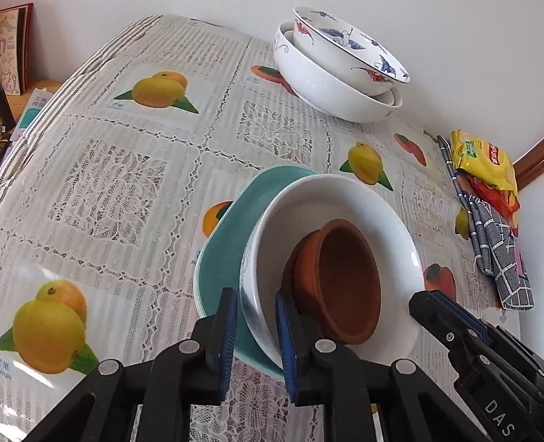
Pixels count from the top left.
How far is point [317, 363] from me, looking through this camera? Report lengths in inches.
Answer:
2.9 in
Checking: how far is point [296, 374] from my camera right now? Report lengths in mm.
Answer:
70 mm
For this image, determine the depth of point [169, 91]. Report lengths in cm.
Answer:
23.4 cm
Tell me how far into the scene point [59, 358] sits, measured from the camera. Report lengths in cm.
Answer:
10.5 cm
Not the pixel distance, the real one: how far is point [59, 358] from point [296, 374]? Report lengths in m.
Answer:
0.145 m
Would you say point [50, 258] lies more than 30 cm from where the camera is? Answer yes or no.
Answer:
no
